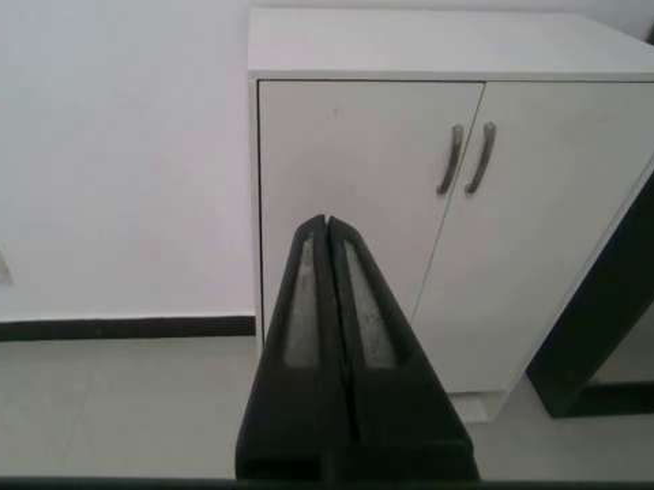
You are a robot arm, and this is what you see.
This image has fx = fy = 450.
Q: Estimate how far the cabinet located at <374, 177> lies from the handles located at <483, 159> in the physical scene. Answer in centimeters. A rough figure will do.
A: Somewhere around 12 cm.
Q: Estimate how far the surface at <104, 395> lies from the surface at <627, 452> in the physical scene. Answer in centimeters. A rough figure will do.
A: Somewhere around 109 cm.
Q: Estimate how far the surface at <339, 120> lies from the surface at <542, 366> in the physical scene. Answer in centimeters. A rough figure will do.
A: Somewhere around 79 cm.
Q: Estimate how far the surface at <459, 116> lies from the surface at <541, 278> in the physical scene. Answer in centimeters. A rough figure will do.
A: Somewhere around 31 cm.
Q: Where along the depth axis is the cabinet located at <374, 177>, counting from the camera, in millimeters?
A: The cabinet located at <374, 177> sits about 510 mm away.
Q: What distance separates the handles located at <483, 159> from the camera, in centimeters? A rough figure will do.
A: The camera is 51 cm from the handles located at <483, 159>.
